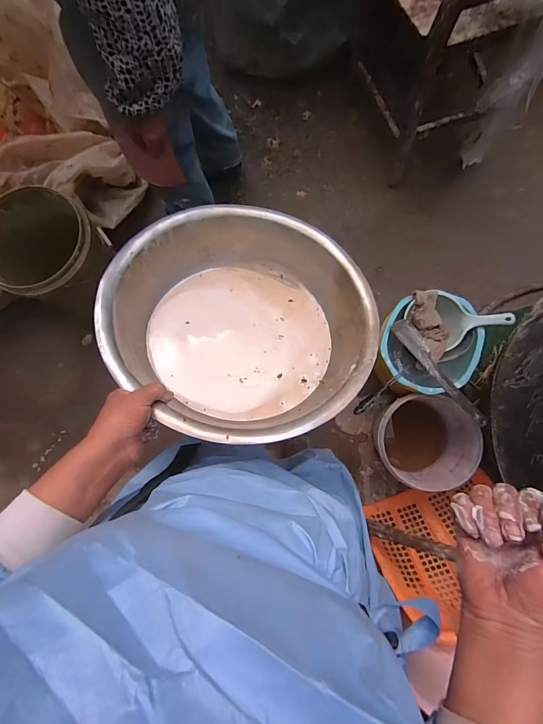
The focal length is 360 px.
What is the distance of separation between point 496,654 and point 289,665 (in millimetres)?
202

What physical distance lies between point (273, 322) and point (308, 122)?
1239 mm

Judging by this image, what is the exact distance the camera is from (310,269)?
0.578m

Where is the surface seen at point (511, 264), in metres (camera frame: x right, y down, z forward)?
(0.875, -0.355, 1.318)

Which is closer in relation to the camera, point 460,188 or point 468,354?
point 468,354

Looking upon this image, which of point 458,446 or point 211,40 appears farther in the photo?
point 211,40

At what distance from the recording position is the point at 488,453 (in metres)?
0.919

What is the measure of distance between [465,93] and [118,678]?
6.092ft

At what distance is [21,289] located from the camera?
1.002 metres

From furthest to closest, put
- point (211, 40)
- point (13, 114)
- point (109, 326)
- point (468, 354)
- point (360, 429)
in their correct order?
point (13, 114) → point (211, 40) → point (360, 429) → point (468, 354) → point (109, 326)

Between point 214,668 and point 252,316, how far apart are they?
44.9cm

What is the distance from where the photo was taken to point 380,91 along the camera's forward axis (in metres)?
1.239

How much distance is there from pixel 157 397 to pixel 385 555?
92.9 centimetres

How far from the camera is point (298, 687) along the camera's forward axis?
0.543ft

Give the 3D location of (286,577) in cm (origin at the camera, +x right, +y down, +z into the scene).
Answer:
(0.9, 13.4, 22.5)

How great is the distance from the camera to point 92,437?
1.142 feet

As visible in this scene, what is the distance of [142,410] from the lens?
0.380 m

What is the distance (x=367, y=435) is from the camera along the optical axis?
47.04 inches

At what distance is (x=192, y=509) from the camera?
0.303 metres

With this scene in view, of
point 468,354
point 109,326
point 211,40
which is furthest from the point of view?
point 211,40

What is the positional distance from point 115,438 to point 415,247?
1.266 meters

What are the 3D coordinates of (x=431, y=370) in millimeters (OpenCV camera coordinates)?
(418, 23, 947)

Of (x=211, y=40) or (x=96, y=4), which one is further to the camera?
(x=211, y=40)
